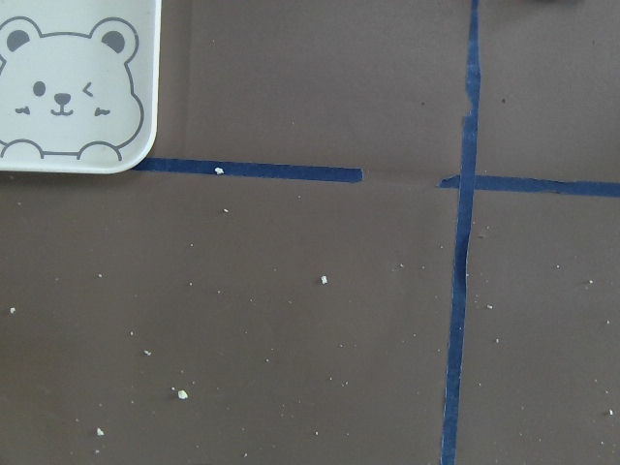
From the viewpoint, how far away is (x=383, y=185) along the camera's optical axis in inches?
12.26

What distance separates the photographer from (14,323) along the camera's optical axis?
321mm

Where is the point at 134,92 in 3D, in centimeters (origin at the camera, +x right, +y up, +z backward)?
(-12.5, 9.8, -31.6)

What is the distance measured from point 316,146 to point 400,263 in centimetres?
10.1

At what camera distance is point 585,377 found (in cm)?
30.6

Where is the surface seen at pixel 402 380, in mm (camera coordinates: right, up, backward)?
(63, -104, -311)

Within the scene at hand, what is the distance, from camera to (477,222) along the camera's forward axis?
0.31 m

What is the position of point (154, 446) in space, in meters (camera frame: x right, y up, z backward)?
(-0.111, -0.153, -0.317)

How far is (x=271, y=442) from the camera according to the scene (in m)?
0.31

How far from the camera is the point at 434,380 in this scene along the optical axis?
1.017 ft

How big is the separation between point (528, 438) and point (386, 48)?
0.29 meters

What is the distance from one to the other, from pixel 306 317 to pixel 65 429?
191 millimetres

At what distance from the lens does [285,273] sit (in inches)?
12.37

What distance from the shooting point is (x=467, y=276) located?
1.014ft

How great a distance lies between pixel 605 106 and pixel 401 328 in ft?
0.68

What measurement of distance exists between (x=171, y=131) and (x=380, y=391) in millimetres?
234

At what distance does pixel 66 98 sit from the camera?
31.8cm

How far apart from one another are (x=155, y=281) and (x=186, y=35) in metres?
0.18
